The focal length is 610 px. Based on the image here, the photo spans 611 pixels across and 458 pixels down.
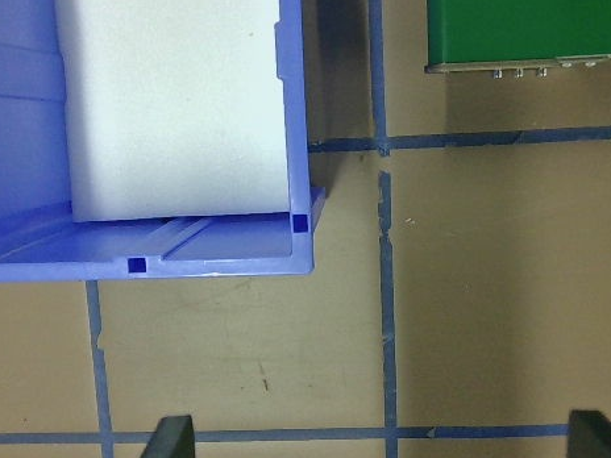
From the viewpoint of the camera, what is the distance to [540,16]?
1.216 ft

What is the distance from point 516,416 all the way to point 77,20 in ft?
1.485

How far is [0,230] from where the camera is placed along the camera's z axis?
0.376 meters

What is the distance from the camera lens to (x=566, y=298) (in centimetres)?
47.1

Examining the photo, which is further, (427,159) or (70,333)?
(70,333)

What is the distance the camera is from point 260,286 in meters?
0.494

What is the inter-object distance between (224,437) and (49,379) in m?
0.156

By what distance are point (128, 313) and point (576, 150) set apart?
0.377 meters

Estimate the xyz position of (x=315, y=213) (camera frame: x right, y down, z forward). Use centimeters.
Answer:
(0.7, -1.1, 44.5)

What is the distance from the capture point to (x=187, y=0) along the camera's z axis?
42.7 centimetres

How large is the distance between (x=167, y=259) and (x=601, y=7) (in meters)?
0.304

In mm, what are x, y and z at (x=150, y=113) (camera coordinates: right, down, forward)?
(-112, -83, 442)

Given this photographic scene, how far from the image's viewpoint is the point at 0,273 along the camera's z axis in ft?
1.182

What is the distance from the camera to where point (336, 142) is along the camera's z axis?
1.533ft

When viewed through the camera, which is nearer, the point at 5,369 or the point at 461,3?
the point at 461,3

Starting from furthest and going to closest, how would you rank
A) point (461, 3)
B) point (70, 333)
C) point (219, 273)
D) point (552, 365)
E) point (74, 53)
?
point (70, 333) → point (552, 365) → point (74, 53) → point (461, 3) → point (219, 273)

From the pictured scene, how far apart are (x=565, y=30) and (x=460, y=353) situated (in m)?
0.255

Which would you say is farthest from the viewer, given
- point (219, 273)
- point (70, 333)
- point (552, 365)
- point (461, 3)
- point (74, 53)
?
point (70, 333)

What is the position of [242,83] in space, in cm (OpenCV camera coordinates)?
(-4.4, -10.4, 43.3)

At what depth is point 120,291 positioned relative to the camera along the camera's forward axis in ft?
1.664

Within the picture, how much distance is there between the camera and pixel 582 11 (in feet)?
1.207

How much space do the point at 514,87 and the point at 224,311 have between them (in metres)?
0.286

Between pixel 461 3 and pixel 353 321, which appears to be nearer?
pixel 461 3
